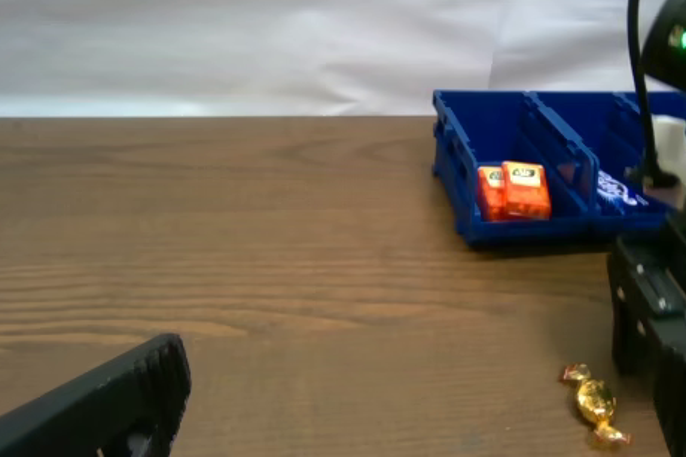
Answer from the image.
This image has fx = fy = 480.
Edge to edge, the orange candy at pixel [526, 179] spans 3.5 cm.
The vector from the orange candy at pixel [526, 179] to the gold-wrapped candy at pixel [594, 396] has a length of 18.3 cm.
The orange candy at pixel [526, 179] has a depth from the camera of 40.3 cm.
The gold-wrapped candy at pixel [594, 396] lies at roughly 27.0 cm from the camera.
